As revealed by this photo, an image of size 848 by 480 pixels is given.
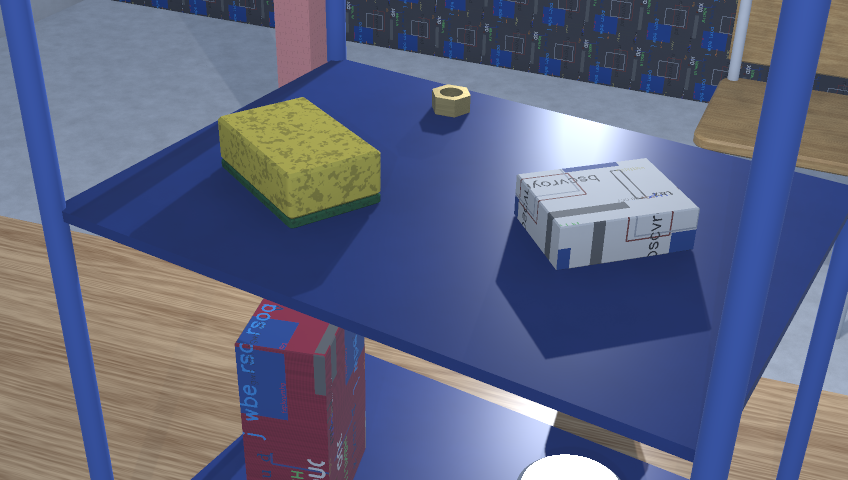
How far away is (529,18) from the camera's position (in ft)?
12.92

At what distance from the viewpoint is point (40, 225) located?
121.8 cm

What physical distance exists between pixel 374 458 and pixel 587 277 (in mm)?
357

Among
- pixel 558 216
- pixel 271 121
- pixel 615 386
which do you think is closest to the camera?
pixel 615 386

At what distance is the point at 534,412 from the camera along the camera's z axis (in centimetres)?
95.4

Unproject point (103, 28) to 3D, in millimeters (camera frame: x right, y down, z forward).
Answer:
(-1298, -856, 4366)

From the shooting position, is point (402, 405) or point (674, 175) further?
point (402, 405)

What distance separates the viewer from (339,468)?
814 mm

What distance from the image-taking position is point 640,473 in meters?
0.88

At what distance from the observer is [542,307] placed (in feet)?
1.88

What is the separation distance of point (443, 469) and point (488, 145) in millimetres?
289

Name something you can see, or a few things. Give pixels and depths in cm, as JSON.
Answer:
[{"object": "box", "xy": [300, 396], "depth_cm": 75.2}]

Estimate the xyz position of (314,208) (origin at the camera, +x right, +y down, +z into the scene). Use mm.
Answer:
(-65, -19, 639)

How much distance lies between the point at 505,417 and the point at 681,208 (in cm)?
37.7

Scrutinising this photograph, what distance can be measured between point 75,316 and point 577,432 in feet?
1.47

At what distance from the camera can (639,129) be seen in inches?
142.65

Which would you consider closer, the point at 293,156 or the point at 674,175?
the point at 293,156

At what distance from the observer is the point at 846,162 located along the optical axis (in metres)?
2.40
